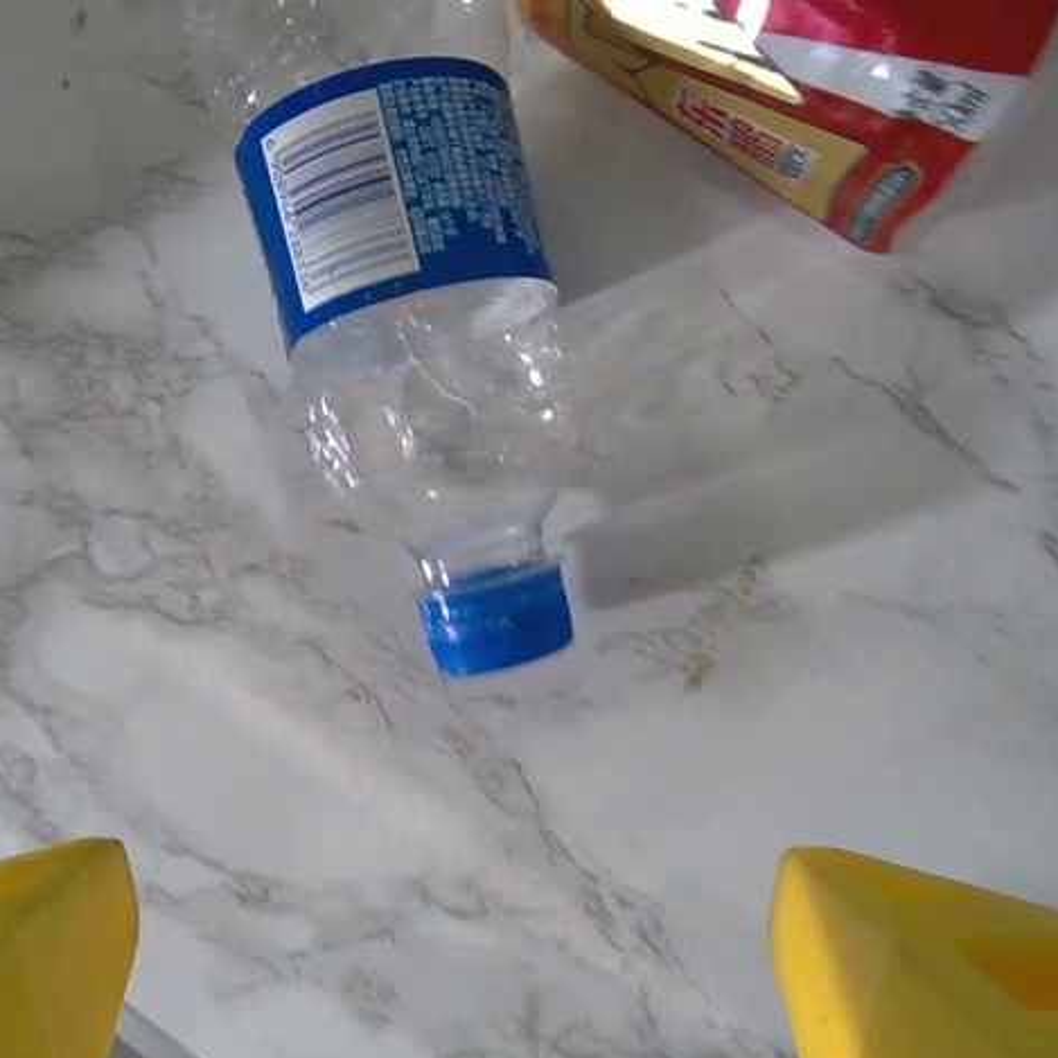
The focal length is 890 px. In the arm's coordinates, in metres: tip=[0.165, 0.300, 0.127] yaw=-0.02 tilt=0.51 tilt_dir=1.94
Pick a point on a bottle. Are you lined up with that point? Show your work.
Bottle: at (382, 159)
Spot straight below the gripper: (558, 724)
Gap right in the image ≈ -0.024 m
Gap up in the image ≈ 0.107 m
Image right, in the arm's axes = (cos(yaw), sin(yaw)) = (cos(-0.02), sin(-0.02)) = (1.000, -0.020)
Image up, in the arm's axes = (-sin(yaw), cos(yaw)) = (0.020, 1.000)
Move = gap right × image right + gap up × image up = -0.024 × (1.000, -0.020) + 0.107 × (0.020, 1.000) = (-0.022, 0.107) m
New position = tip + move = (0.165, 0.300) + (-0.022, 0.107) = (0.143, 0.407) m
Distance to move = √((-0.022)² + 0.107²) = 0.109 m
Lined up (within 0.02 m)? 0.109 ≥ 0.02, so no
